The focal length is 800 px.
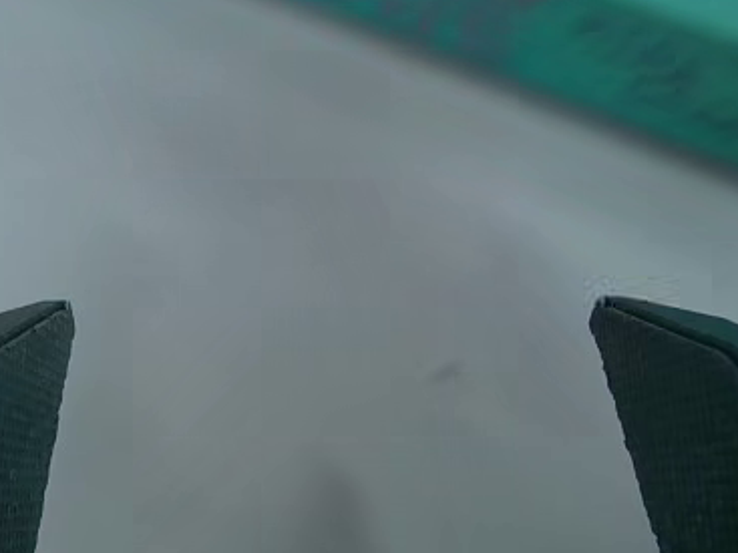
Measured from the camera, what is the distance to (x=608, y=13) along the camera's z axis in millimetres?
184

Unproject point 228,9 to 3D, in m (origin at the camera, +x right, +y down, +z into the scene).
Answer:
(-0.037, -0.070, 0.204)

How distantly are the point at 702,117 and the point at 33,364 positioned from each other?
166 mm

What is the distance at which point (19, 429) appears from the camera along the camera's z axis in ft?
0.256

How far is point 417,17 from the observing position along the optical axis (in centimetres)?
20.0

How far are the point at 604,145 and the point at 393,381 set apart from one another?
0.304 ft

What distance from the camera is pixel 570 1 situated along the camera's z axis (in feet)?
0.607

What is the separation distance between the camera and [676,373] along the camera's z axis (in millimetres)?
87

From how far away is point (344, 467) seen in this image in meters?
0.132

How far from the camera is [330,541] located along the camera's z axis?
0.124 metres

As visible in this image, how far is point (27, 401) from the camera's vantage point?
8.1cm

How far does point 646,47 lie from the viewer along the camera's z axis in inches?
7.38

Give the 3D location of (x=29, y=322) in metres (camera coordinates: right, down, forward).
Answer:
(-0.038, 0.005, 0.084)

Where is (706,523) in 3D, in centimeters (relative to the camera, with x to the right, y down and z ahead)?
(3.3, 2.5, 8.3)
